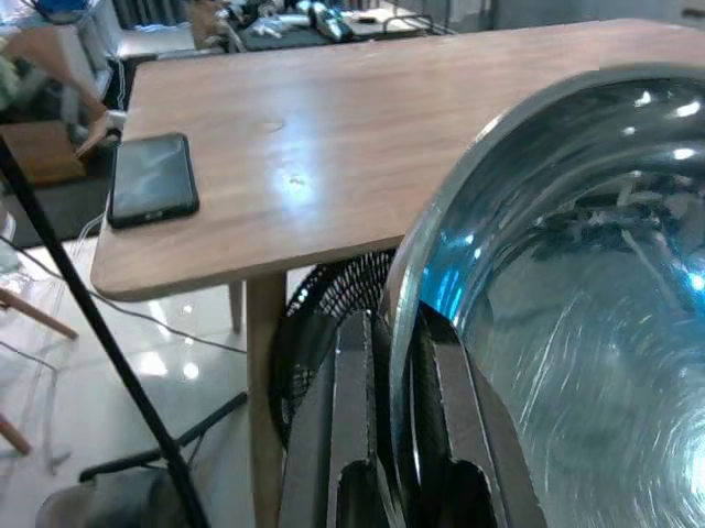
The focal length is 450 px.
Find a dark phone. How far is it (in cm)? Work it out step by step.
Position in the image: (154, 179)
Edge pixels: (111, 187), (191, 172)
Size in pixels = √((191 − 111)² + (187 − 172)²) = 81 px
Physical size ≈ 6.7 cm
Distance = focal length × physical size / size in pixels = 450 × 6.7 / 81 = 37.2 cm
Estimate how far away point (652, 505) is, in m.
0.116
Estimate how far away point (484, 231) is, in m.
0.119
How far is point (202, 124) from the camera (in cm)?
52.4
